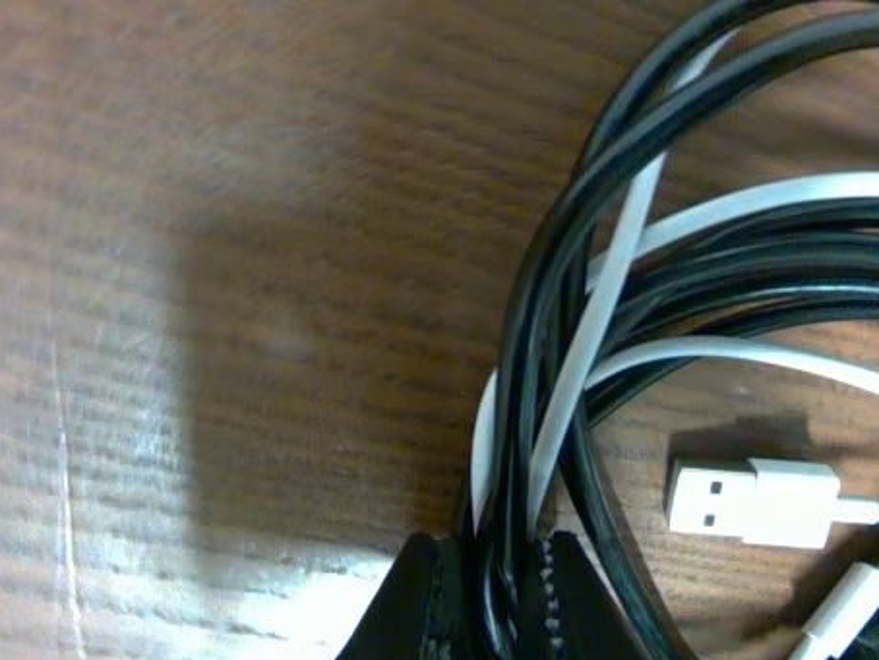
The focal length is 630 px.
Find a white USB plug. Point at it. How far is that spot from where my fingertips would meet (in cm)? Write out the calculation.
Where the fingertips would meet: at (490, 571), depth ~ 9.5 cm
White USB plug: at (756, 500), depth ~ 10.6 cm
Ahead = object depth - fingertip depth = 10.6 - 9.5 = 1.1 cm
Right of the fingertips ~ 4.5 cm
Down from the fingertips ~ -0.8 cm
Total distance = sqrt(ahead**2 + right**2 + down**2) = sqrt(1.1**2 + 4.5**2 + (-0.8)**2) = 4.7 cm
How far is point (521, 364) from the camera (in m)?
0.092
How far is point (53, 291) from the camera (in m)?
0.085
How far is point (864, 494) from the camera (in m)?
0.115
